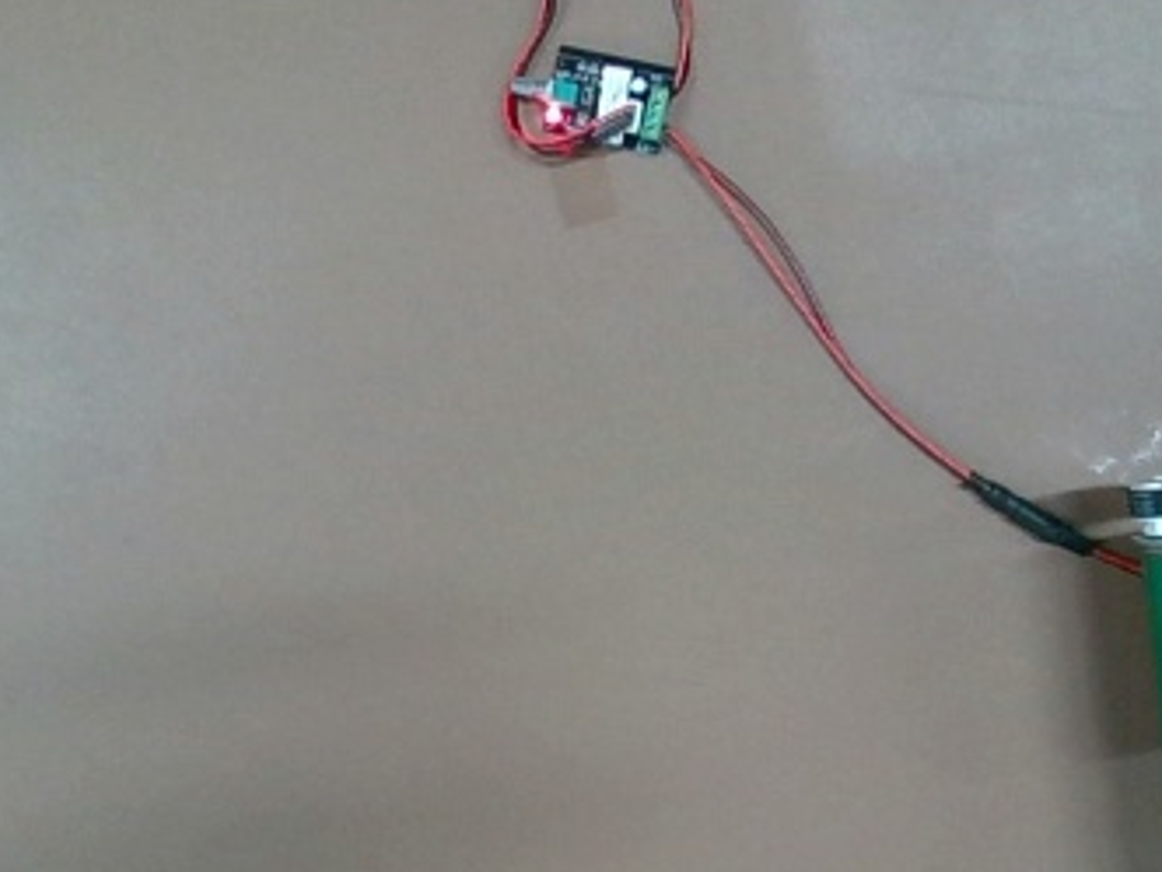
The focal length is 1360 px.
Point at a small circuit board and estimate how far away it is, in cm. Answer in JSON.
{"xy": [593, 85], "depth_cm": 54.7}
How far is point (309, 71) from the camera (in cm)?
56.4
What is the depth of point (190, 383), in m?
0.588
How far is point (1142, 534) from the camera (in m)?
0.511
